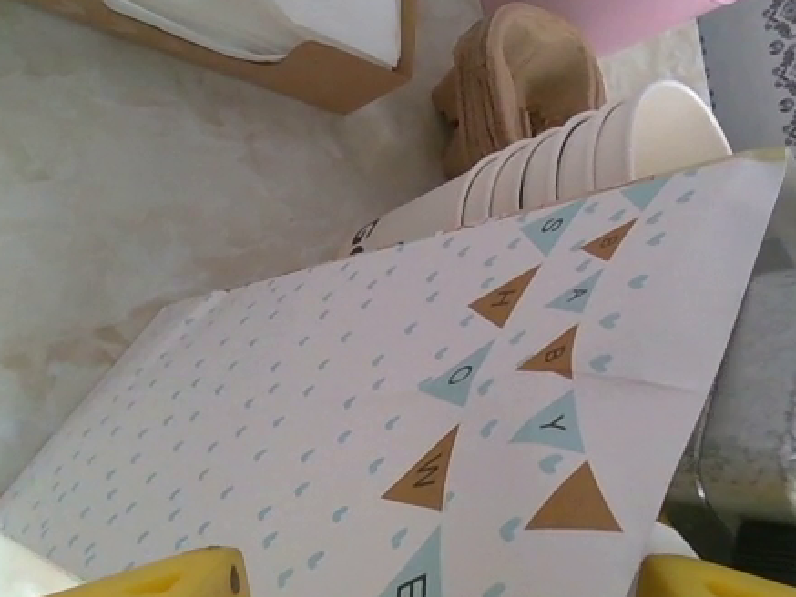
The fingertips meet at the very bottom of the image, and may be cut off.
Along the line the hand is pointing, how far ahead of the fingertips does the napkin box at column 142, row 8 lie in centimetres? around 24.8 cm
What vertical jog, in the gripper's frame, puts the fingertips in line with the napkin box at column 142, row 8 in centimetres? 6.1 cm up
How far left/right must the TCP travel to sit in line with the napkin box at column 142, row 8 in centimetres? 12.3 cm left
